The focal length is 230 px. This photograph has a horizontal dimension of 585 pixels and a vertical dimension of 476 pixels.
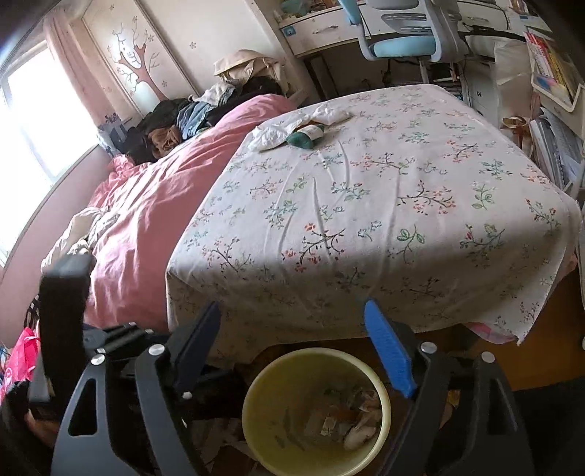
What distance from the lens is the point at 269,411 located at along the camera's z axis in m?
0.312

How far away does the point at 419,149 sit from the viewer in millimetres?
227

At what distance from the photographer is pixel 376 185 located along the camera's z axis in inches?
8.57

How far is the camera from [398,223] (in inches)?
6.73

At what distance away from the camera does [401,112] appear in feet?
1.040

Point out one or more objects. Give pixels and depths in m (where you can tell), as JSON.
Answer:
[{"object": "blue office chair", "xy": [405, 40]}, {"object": "floral bed cover", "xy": [365, 205], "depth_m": 0.203}, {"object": "pink duvet", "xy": [153, 205], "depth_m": 0.405}]

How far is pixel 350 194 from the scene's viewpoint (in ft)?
0.737

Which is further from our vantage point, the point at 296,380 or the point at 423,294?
the point at 296,380

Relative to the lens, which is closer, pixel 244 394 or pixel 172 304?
pixel 172 304

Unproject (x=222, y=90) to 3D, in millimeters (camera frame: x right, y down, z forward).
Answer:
(-326, -719, 825)

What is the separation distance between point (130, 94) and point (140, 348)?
1976 mm

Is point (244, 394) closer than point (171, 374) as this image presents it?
No

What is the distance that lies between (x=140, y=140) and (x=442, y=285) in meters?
1.583

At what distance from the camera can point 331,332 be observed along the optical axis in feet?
1.050

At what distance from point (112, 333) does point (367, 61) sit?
1.788m

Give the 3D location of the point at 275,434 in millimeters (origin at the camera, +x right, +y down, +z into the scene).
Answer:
(-30, 328, 290)

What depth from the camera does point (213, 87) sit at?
2.811 ft

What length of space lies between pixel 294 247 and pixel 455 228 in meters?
0.141
